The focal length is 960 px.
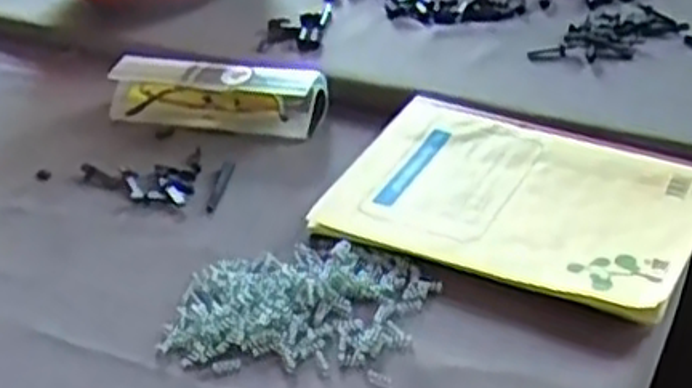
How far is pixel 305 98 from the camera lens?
26.17 inches

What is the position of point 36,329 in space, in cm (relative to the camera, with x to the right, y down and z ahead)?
(-16.6, 7.2, 53.0)

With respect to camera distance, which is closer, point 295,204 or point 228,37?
point 295,204

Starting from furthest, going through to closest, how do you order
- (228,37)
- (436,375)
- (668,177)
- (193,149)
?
(228,37) → (193,149) → (668,177) → (436,375)

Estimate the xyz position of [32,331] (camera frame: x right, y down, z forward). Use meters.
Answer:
(-0.167, 0.073, 0.529)

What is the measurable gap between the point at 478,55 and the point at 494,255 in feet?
0.807

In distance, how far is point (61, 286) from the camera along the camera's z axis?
1.854 feet

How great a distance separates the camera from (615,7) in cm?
74.7

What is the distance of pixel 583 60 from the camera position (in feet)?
2.212

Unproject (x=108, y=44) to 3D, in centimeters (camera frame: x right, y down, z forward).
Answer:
(-20.0, -12.6, 81.9)

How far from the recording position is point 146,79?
70.1 centimetres

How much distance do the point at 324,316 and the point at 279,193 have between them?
5.07 inches

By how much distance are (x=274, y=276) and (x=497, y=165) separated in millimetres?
156

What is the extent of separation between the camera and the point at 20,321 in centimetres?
53.9

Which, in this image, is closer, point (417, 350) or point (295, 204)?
point (417, 350)

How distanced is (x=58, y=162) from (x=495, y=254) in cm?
32.4

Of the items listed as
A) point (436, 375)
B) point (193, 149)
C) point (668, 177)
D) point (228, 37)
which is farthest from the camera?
point (228, 37)

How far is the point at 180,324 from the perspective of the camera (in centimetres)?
51.2

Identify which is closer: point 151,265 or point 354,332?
point 354,332

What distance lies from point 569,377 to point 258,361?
0.152 meters

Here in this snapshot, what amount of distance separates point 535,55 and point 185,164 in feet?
0.866

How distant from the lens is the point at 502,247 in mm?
522

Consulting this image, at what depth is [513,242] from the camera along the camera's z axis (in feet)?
1.722
